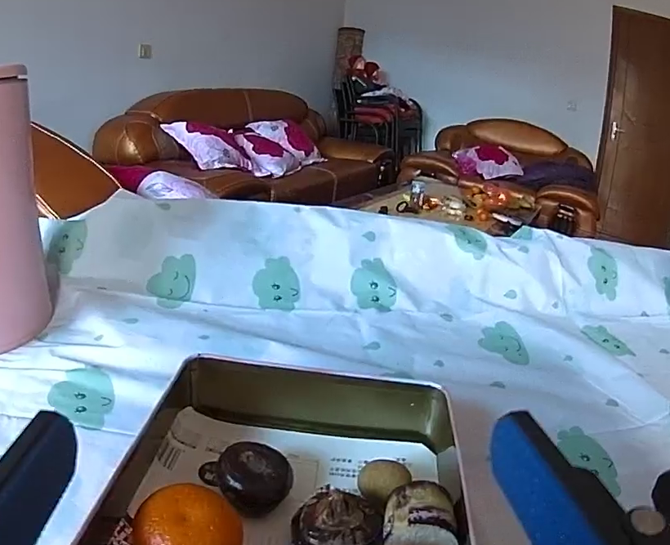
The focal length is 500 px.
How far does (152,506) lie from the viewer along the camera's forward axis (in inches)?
7.02

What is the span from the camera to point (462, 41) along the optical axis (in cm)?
414.6

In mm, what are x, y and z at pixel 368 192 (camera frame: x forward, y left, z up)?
(3452, -234, 555)

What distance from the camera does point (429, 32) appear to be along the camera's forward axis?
4.25 m

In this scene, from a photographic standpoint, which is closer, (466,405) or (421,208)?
(466,405)

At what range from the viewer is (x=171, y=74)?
9.457 ft

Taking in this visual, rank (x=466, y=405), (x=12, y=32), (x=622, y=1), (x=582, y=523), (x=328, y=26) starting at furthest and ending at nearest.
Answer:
(x=328, y=26), (x=622, y=1), (x=12, y=32), (x=466, y=405), (x=582, y=523)

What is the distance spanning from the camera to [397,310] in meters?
0.46

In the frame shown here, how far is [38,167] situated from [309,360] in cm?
111.7

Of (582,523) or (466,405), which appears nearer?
(582,523)

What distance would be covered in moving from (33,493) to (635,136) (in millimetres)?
4691

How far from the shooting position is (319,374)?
0.28m

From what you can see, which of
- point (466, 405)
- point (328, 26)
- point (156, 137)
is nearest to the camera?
point (466, 405)

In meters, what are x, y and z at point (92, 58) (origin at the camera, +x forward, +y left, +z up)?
(2.342, 1.309, 1.194)

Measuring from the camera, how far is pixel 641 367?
0.40 meters

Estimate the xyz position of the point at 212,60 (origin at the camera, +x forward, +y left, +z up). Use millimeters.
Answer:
(3168, 825, 1477)

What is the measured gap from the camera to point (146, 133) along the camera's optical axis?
243.1 centimetres

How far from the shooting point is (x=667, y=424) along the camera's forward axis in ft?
1.03

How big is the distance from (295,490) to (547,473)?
18.6 centimetres

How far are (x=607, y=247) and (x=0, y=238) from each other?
62.6cm

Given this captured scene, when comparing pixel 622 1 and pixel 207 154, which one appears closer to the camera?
pixel 207 154

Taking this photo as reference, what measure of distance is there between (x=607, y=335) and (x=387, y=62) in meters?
4.57

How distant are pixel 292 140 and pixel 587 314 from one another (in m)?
2.92
